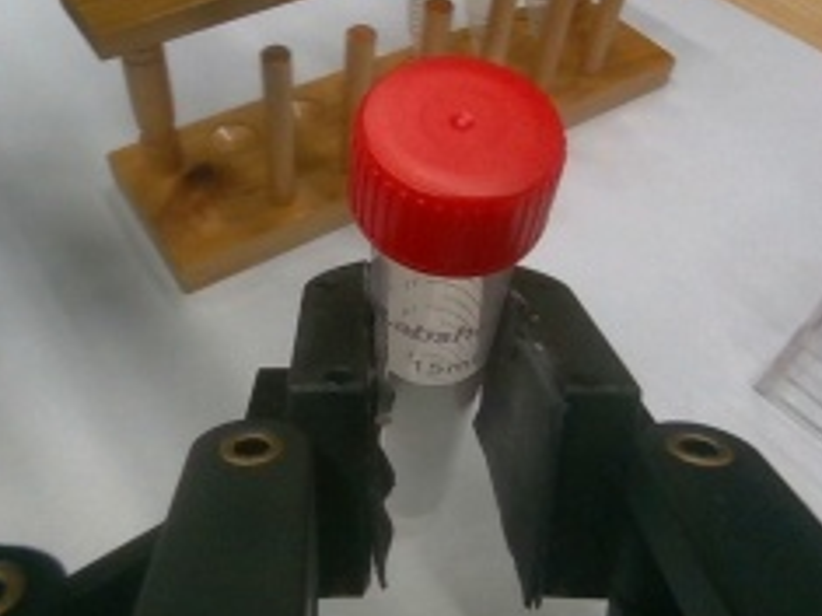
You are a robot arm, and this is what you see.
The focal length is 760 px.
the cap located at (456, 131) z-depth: 6.1 cm
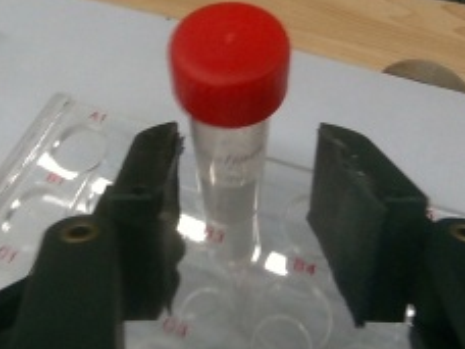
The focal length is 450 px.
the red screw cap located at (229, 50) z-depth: 7.2 cm
